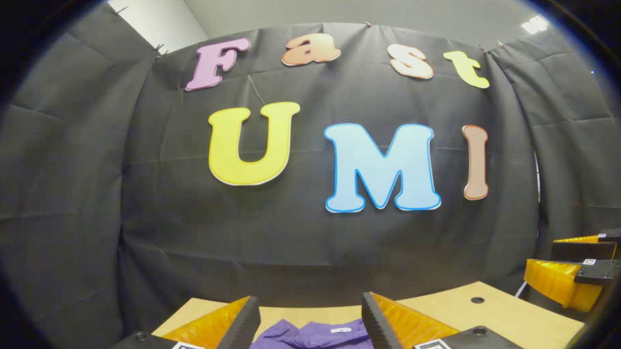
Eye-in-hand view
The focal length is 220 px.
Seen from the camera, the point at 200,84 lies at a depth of 882 millimetres.
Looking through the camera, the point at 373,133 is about 702 millimetres away.
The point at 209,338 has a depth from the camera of 66 millimetres.
